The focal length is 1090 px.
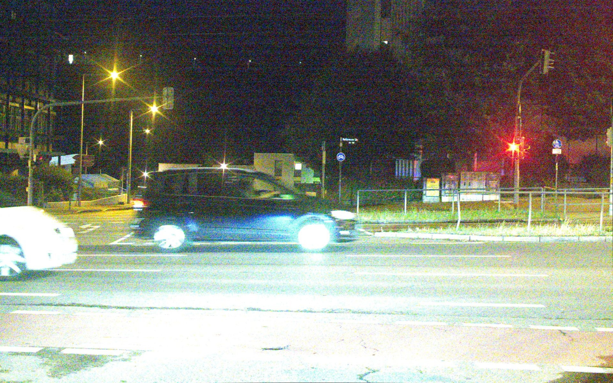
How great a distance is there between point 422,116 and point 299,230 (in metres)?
38.9

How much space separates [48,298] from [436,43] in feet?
139

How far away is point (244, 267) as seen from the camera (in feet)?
58.9

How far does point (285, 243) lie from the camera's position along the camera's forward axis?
2082 cm

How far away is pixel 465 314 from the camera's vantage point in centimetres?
1282

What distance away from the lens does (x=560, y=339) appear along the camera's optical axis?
1083cm

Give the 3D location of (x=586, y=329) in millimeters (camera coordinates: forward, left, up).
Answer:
(11673, -3013, -1509)

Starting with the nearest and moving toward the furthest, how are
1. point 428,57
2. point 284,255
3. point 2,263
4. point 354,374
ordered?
point 354,374
point 2,263
point 284,255
point 428,57

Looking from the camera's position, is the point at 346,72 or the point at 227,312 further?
the point at 346,72

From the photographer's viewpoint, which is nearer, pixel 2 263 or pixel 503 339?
pixel 503 339

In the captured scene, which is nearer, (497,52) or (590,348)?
(590,348)

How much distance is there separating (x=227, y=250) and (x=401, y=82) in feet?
125

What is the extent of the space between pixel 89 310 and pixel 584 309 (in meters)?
5.93

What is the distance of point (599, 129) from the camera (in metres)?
55.5

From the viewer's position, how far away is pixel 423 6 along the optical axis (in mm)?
64712

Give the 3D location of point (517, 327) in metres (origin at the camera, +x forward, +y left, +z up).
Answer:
(11.80, -2.29, -1.50)

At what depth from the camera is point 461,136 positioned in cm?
5284

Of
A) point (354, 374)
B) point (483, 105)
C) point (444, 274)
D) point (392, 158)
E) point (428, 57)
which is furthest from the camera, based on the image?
point (392, 158)

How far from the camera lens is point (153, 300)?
13.5 meters

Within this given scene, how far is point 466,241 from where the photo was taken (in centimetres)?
2394

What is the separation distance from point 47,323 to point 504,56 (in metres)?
44.1

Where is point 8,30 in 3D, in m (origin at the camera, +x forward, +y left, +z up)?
(67.16, 18.20, 9.59)

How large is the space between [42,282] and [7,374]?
7324 millimetres
